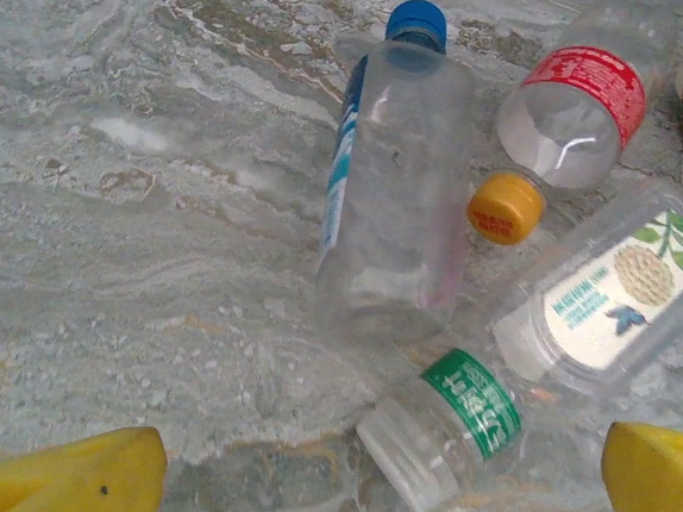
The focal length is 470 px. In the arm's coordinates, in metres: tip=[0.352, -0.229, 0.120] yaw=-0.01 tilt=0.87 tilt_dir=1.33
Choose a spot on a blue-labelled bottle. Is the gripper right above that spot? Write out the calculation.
Blue-labelled bottle: pixel (394, 228)
Where the gripper would land: (315, 459)
Error right in the picture ≈ 0.016 m
Error up in the picture ≈ 0.075 m
Picture right, in the arm's axes = (cos(yaw), sin(yaw)) = (cos(-0.01), sin(-0.01)) = (1.000, -0.010)
Picture up, in the arm's axes = (-sin(yaw), cos(yaw)) = (0.010, 1.000)
Move = error right · picture right + error up · picture up = 0.016 · (1.000, -0.010) + 0.075 · (0.010, 1.000) = (0.017, 0.075) m
New position = tip + move = (0.352, -0.229) + (0.017, 0.075) = (0.369, -0.154) m
Length of the move = √(0.017² + 0.075²) = 0.077 m
Lined up (within 0.02 m)? 0.077 ≥ 0.02, so no
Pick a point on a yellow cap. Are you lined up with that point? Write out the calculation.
Yellow cap: pixel (505, 210)
Where the gripper would land: (315, 459)
Error right in the picture ≈ 0.068 m
Error up in the picture ≈ 0.097 m
Picture right, in the arm's axes = (cos(yaw), sin(yaw)) = (cos(-0.01), sin(-0.01)) = (1.000, -0.010)
Picture up, in the arm's axes = (-sin(yaw), cos(yaw)) = (0.010, 1.000)
Move = error right · picture right + error up · picture up = 0.068 · (1.000, -0.010) + 0.097 · (0.010, 1.000) = (0.069, 0.096) m
New position = tip + move = (0.352, -0.229) + (0.069, 0.096) = (0.421, -0.133) m
Length of the move = √(0.069² + 0.096²) = 0.118 m
Lined up (within 0.02 m)? 0.118 ≥ 0.02, so no
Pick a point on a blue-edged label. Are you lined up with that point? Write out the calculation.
Blue-edged label: pixel (346, 132)
Where the gripper would land: (315, 459)
Error right in the picture ≈ -0.001 m
Error up in the picture ≈ 0.117 m
Picture right, in the arm's axes = (cos(yaw), sin(yaw)) = (cos(-0.01), sin(-0.01)) = (1.000, -0.010)
Picture up, in the arm's axes = (-sin(yaw), cos(yaw)) = (0.010, 1.000)
Move = error right · picture right + error up · picture up = -0.001 · (1.000, -0.010) + 0.117 · (0.010, 1.000) = (0.000, 0.117) m
New position = tip + move = (0.352, -0.229) + (0.000, 0.117) = (0.352, -0.112) m
Length of the move = √(0.000² + 0.117²) = 0.117 m
Lined up (within 0.02 m)? 0.117 ≥ 0.02, so no
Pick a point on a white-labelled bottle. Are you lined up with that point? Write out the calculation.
White-labelled bottle: pixel (563, 335)
Where the gripper would land: (315, 459)
Error right in the picture ≈ 0.076 m
Error up in the picture ≈ 0.040 m
Picture right, in the arm's axes = (cos(yaw), sin(yaw)) = (cos(-0.01), sin(-0.01)) = (1.000, -0.010)
Picture up, in the arm's axes = (-sin(yaw), cos(yaw)) = (0.010, 1.000)
Move = error right · picture right + error up · picture up = 0.076 · (1.000, -0.010) + 0.040 · (0.010, 1.000) = (0.076, 0.039) m
New position = tip + move = (0.352, -0.229) + (0.076, 0.039) = (0.428, -0.190) m
Length of the move = √(0.076² + 0.039²) = 0.085 m
Lined up (within 0.02 m)? 0.085 ≥ 0.02, so no
